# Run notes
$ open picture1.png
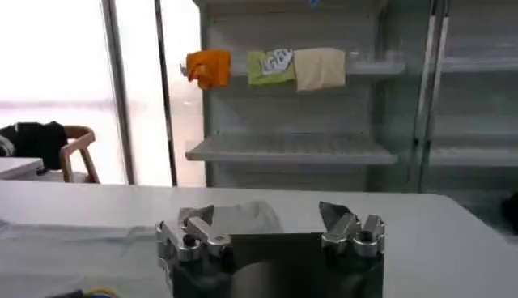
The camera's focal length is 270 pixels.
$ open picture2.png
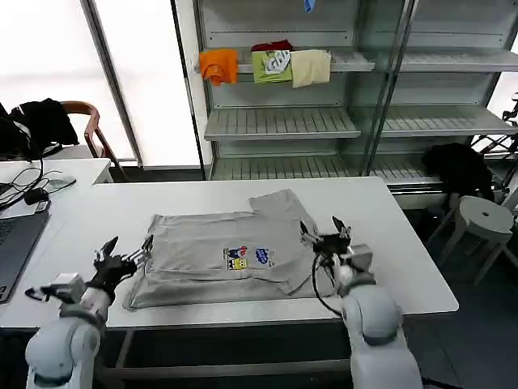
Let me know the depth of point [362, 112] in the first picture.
Maybe 1.43m.

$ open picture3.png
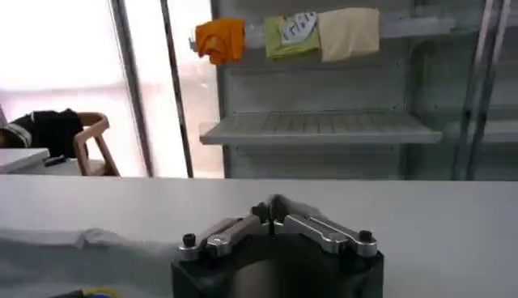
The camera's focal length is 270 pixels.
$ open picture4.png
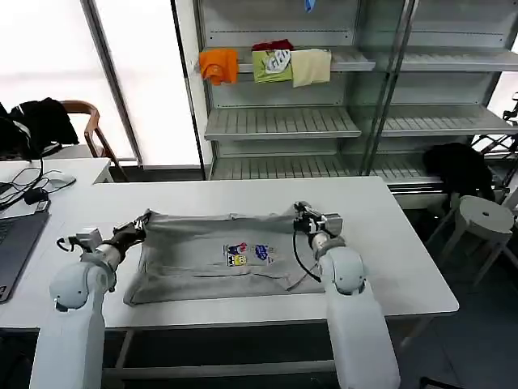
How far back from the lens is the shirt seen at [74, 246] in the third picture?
0.36m or so.

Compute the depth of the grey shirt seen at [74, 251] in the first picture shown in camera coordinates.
Roughly 0.40m.

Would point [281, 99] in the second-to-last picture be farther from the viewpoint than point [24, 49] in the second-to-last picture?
no

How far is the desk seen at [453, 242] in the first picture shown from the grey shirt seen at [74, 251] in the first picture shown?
roughly 0.58m

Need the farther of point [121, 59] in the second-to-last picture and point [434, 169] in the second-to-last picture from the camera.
I think point [121, 59] in the second-to-last picture.

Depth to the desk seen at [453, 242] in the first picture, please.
Depth: 0.41m.

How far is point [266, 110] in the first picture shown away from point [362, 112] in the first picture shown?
Around 0.51m, point to point.

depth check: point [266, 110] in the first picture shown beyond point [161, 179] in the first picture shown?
no

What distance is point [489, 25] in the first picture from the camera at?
It's about 1.24m away.

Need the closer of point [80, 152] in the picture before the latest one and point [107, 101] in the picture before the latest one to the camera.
Point [80, 152] in the picture before the latest one, I think.

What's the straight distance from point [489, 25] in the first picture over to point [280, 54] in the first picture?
~1.03m

